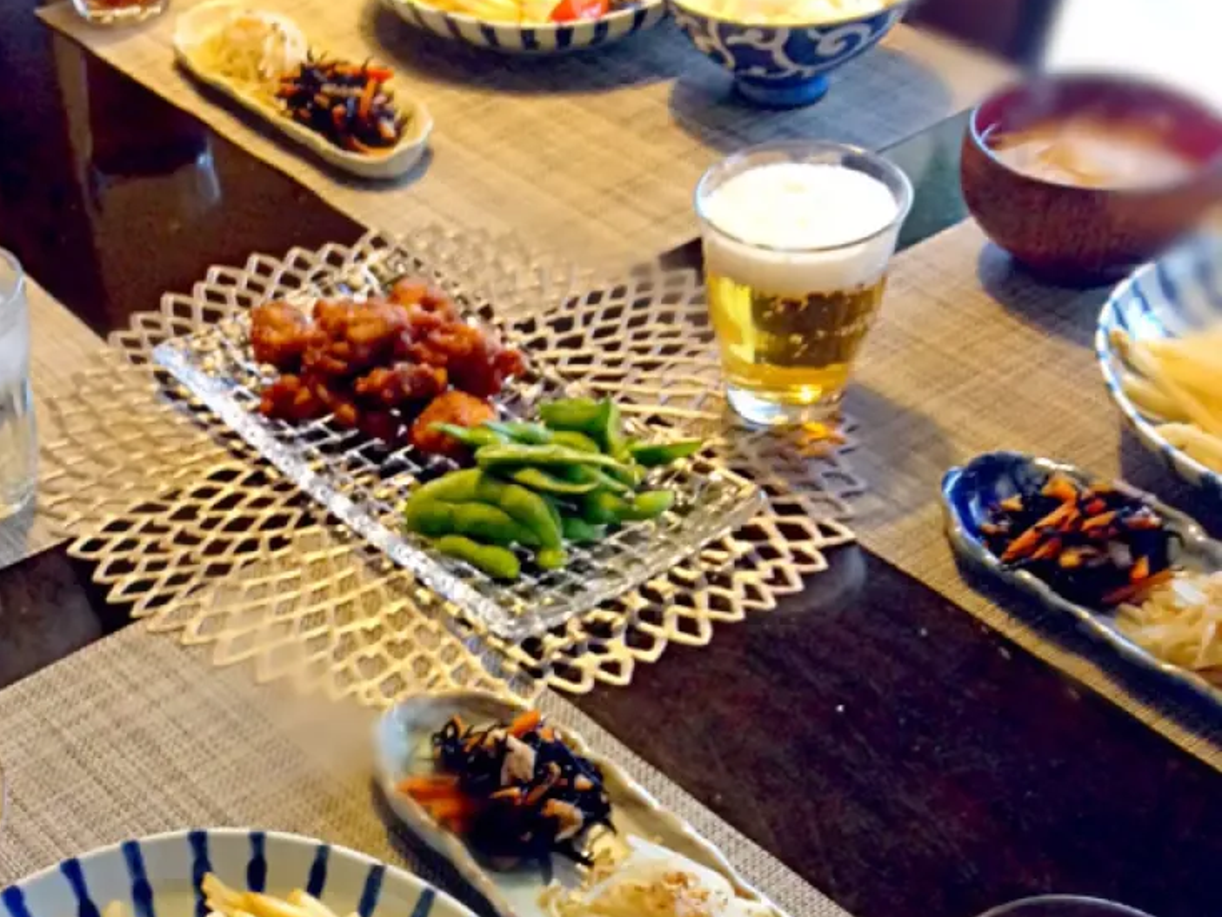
Lengthwise, the woven beige placemat at (530, 112) comes in at around 1.5 ft.
